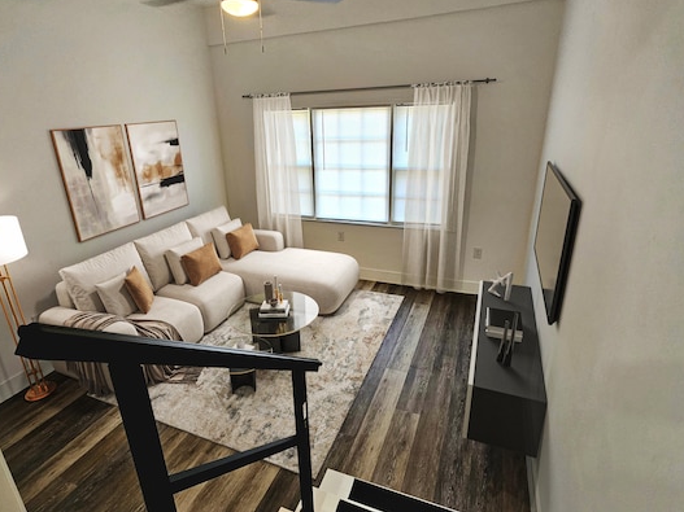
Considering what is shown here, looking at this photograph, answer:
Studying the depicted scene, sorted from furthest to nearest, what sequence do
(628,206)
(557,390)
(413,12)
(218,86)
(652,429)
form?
(218,86)
(413,12)
(557,390)
(628,206)
(652,429)

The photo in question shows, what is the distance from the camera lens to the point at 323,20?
4046 millimetres

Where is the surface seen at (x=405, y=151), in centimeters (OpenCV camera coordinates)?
(69, -116, 435)

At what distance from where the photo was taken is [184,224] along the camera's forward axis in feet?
14.0

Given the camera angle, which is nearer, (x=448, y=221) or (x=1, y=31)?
(x=1, y=31)

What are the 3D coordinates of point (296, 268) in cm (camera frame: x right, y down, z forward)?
(-49, 13, 414)

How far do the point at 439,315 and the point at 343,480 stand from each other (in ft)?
7.08

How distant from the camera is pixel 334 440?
2622 millimetres

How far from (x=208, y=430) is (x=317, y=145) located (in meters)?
3.29

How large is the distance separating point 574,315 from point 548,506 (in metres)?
0.91

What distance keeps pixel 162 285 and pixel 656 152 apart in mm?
3823

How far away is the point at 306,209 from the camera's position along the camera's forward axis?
5043 mm

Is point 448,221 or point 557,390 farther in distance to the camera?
point 448,221

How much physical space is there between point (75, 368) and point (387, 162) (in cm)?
358

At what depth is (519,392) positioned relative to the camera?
2217mm

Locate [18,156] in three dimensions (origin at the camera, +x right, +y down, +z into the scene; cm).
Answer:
(-254, -78, 288)

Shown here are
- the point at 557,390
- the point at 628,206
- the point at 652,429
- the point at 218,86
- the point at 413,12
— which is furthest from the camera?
the point at 218,86

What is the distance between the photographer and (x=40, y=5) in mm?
2883

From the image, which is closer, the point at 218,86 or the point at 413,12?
the point at 413,12

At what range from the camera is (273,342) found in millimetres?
3324

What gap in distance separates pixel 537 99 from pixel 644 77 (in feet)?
8.84

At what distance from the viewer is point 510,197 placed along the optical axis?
4090 millimetres

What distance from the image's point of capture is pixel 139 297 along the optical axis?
3.27 metres
